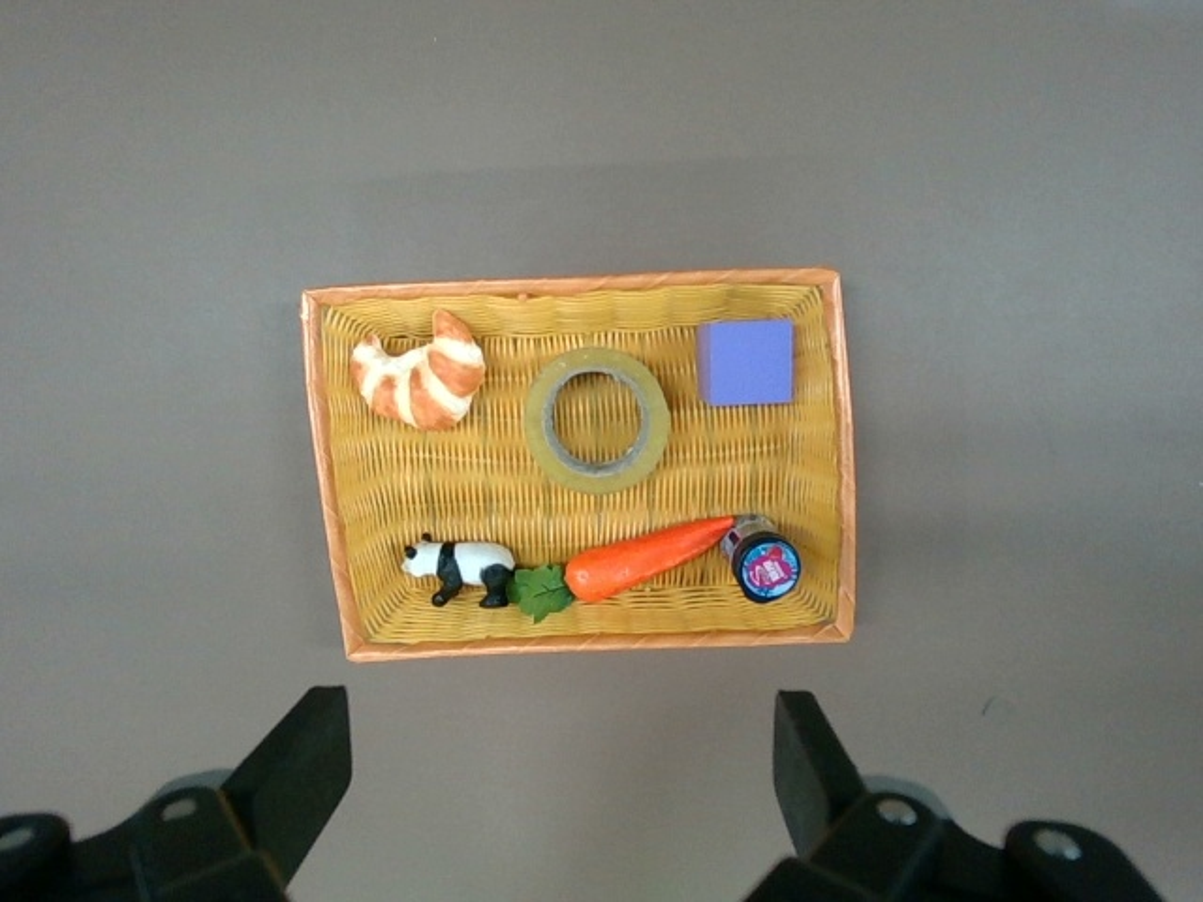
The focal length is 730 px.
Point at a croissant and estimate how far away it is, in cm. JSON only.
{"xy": [423, 386], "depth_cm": 54.8}
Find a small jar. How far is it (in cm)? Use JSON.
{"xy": [765, 564], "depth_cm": 52.9}
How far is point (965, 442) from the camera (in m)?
0.609
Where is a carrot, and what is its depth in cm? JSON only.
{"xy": [604, 572], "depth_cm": 58.3}
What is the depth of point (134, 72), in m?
0.567
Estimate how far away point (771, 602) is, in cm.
58.7
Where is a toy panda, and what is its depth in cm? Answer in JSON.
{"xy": [461, 564], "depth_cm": 58.5}
